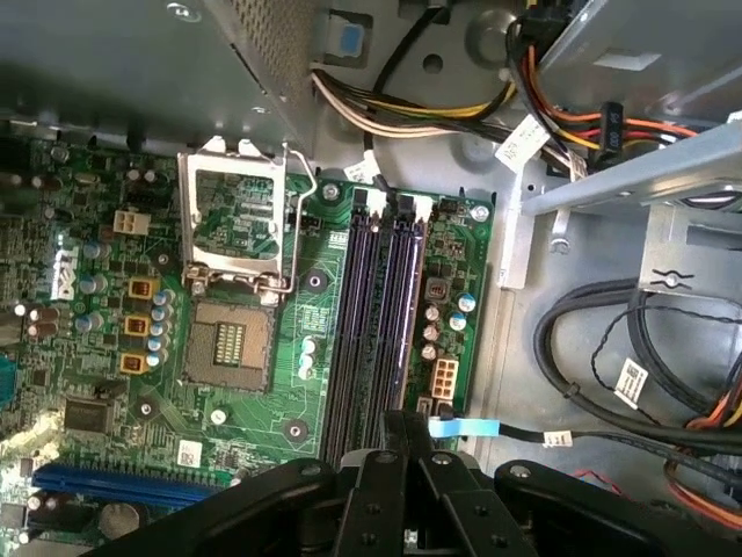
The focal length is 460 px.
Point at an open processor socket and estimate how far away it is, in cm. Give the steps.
Pixel: (232, 337)
Endpoints: (188, 341), (271, 351)
Size in the image = √((271 − 188)² + (351 − 341)²) = 84 px
Physical size ≈ 4.1 cm
Distance = focal length × physical size / size in the image = 460 × 4.1 / 84 = 22.5 cm
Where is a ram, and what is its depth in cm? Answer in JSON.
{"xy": [399, 304], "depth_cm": 21.6}
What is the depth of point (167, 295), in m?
0.217
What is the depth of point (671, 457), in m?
0.200
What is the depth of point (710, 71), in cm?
16.0
